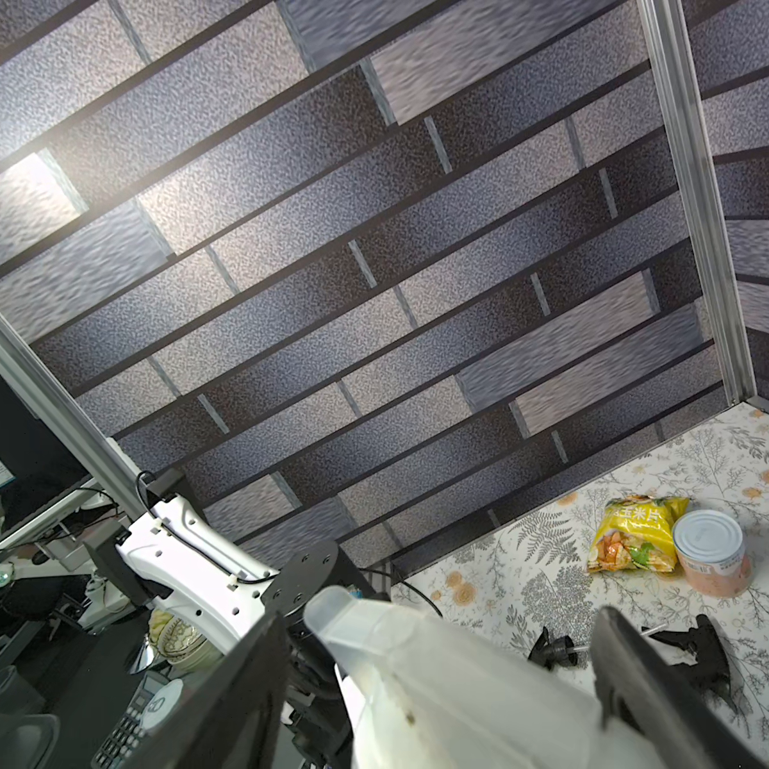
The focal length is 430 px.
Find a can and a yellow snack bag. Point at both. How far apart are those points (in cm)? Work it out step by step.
Can: pixel (709, 540), depth ≈ 51.0 cm
Yellow snack bag: pixel (632, 543), depth ≈ 57.8 cm
Difference across the image ≈ 6.5 cm
Depth difference = 57.8 − 51.0 = 6.8 cm
Straight-line distance = √(difference across the image² + depth difference²) = √(6.5² + 6.8²) = 9.4 cm
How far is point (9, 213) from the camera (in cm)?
57.0
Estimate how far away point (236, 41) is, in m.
0.538
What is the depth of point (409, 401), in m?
0.731
